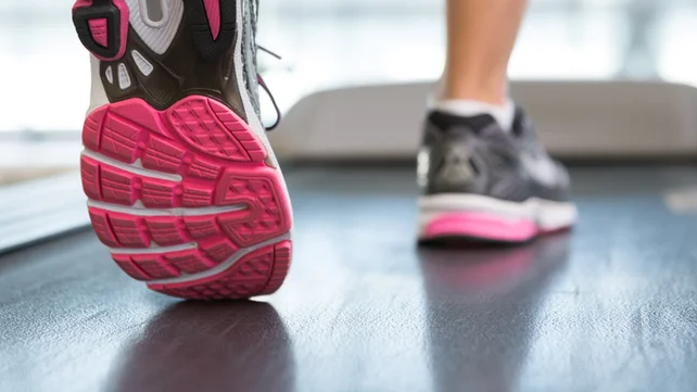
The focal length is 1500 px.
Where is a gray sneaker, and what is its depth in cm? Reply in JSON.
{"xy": [489, 181], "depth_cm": 109.6}
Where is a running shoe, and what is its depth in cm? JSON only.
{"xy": [173, 78], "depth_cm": 82.3}
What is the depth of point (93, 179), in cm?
82.8
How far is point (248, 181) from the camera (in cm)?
82.3
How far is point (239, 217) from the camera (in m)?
0.825
